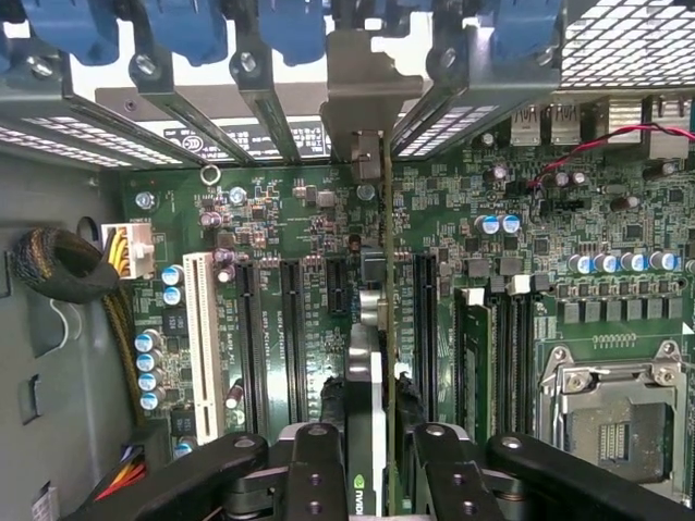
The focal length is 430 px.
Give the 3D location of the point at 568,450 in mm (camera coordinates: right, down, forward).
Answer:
(110, 95, 211)

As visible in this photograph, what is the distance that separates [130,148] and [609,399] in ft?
0.774

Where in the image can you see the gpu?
(367, 346)

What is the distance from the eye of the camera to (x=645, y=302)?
20.6 centimetres

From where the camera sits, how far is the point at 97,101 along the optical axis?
0.312 ft

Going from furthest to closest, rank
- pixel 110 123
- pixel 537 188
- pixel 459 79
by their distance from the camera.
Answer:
1. pixel 537 188
2. pixel 110 123
3. pixel 459 79

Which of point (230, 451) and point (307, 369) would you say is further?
point (307, 369)

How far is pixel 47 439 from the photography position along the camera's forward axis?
14.7 centimetres

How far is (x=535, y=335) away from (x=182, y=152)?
17.8 cm

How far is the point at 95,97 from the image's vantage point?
9.3 cm

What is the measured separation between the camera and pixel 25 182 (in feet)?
0.463

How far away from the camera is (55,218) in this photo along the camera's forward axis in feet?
0.511

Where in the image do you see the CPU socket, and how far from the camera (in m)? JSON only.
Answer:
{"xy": [614, 424], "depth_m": 0.212}

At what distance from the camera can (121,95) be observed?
0.095 meters

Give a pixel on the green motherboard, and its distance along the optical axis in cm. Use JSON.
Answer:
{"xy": [282, 218], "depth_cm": 19.7}

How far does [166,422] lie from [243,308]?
0.213 feet

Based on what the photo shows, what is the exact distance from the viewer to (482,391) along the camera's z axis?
0.602 ft

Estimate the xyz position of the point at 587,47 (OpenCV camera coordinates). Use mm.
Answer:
(69, -61, 122)

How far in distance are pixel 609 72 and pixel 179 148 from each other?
0.151 m

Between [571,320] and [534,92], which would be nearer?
[534,92]
